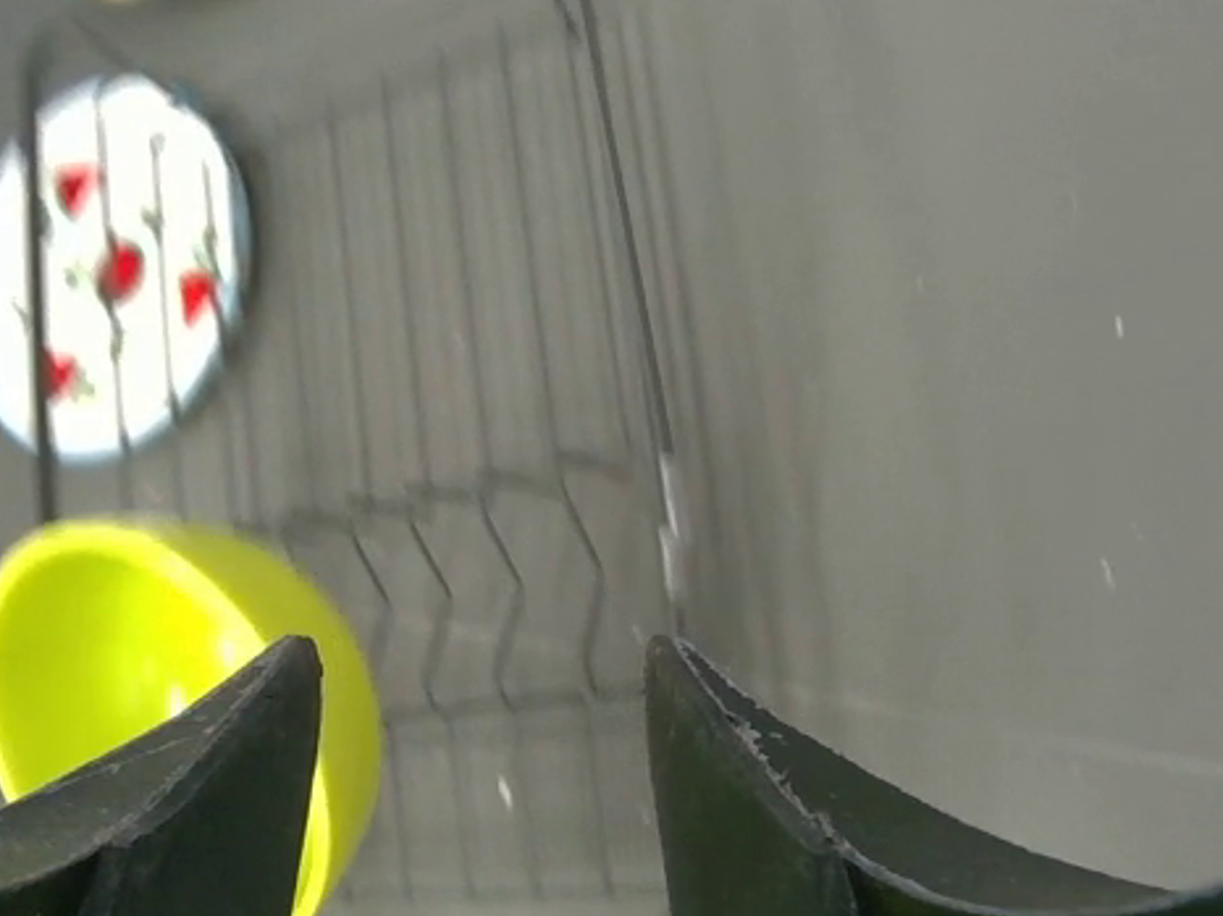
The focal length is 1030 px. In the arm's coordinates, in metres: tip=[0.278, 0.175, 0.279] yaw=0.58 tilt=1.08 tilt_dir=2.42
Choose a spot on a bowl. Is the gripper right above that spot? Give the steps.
Bowl: pixel (153, 667)
Where the gripper would land: (798, 665)
Gap right in the image ≈ -0.137 m
Gap up in the image ≈ -0.002 m
Image right, in the arm's axes = (cos(yaw), sin(yaw)) = (cos(0.58), sin(0.58)) = (0.836, 0.548)
Image up, in the arm's axes = (-sin(yaw), cos(yaw)) = (-0.548, 0.836)
Move = gap right × image right + gap up × image up = -0.137 × (0.836, 0.548) + (-0.002) × (-0.548, 0.836) = (-0.113, -0.077) m
New position = tip + move = (0.278, 0.175) + (-0.113, -0.077) = (0.165, 0.098) m
Length of the move = √((-0.113)² + (-0.077)²) = 0.137 m
Lined up (within 0.02 m)? 0.137 ≥ 0.02, so no
